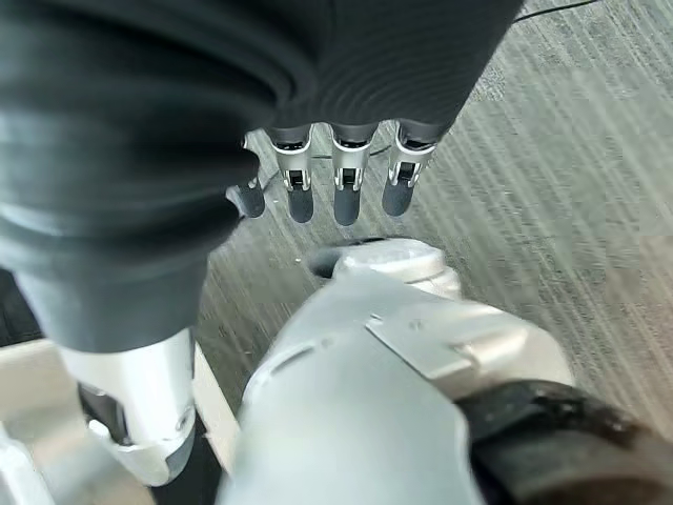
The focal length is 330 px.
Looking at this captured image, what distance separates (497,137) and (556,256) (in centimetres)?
22.6

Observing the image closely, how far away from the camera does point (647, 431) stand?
8.5 cm

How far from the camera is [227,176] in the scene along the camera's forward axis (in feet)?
0.202

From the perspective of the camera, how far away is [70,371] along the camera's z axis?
70 mm

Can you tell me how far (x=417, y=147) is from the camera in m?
0.128

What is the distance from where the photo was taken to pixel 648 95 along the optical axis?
0.493m

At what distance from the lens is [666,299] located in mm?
516

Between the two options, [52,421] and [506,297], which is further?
[506,297]

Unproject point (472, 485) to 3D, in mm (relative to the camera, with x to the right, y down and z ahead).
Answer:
(36, 51, 78)

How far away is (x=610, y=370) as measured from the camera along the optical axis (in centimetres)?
55.5

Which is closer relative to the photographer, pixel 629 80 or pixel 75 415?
pixel 75 415

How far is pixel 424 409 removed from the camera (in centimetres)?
9.9

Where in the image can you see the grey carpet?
(568, 210)

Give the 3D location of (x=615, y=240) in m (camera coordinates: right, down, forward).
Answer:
(0.475, -0.048, 0.531)

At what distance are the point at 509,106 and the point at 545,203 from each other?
0.174 m

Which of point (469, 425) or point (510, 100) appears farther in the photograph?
point (510, 100)

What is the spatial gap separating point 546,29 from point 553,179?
0.239m
